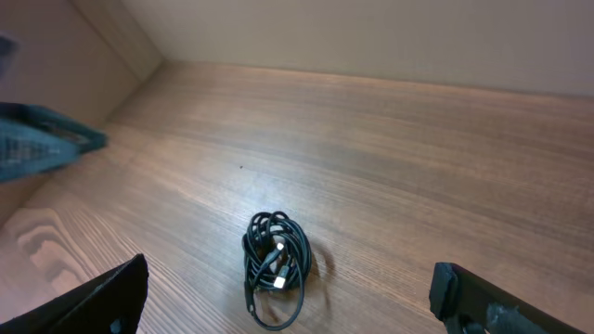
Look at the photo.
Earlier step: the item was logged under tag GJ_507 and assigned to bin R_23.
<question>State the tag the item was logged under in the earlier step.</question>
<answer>The item was logged under tag GJ_507.</answer>
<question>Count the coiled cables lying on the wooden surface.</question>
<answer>One cable.</answer>
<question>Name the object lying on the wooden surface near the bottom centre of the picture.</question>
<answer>It is a coiled black cable.</answer>
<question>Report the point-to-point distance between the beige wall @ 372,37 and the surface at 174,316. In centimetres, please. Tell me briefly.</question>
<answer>Somewhere around 57.4 centimetres.</answer>
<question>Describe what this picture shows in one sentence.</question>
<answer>A coiled black cable lies on a wooden surface by a pale wall, with dark gripper fingers at the bottom corners and a blurry teal object at the left edge.</answer>
